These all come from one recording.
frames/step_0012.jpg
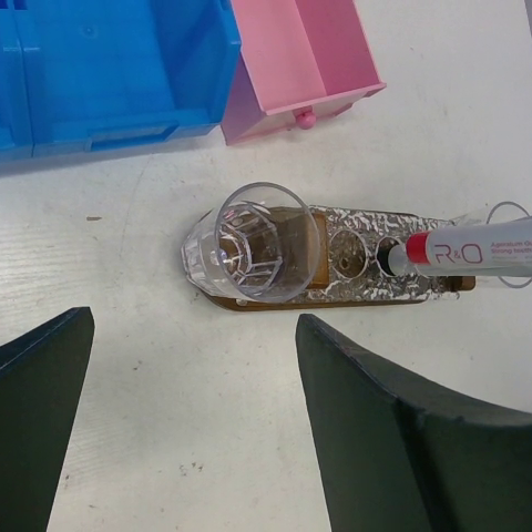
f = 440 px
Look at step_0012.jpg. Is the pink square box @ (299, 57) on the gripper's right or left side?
right
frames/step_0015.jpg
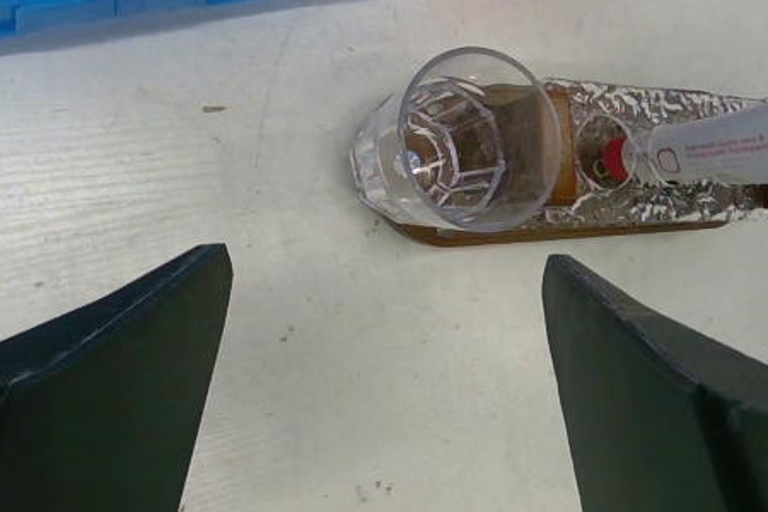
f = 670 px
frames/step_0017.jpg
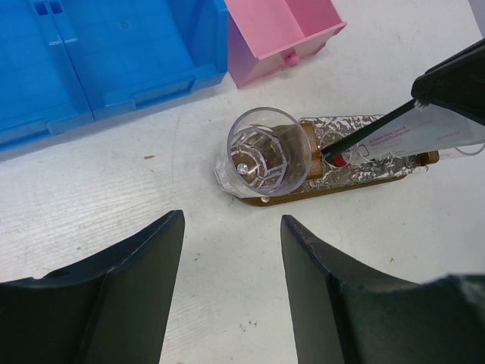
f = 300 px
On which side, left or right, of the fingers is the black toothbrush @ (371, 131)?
right
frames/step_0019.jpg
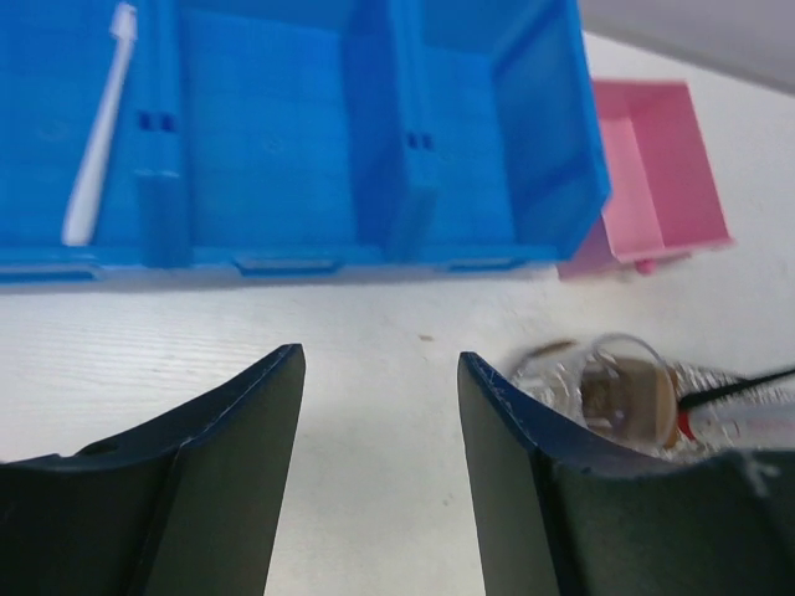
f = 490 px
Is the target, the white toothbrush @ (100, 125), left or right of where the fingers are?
left
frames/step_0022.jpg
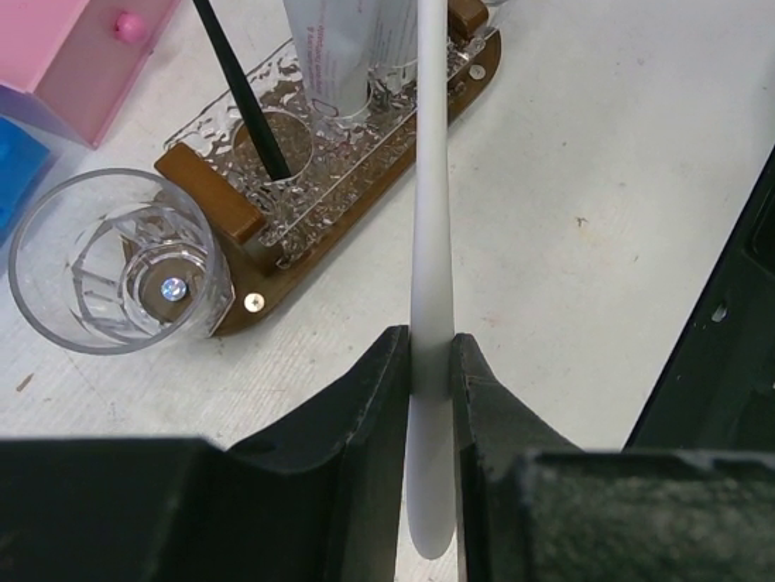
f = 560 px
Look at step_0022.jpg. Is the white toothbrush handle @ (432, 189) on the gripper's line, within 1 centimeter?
no
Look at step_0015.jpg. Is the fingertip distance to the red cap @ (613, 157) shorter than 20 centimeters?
no
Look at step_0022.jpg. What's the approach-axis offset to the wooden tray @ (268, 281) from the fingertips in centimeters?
~12.8 centimeters
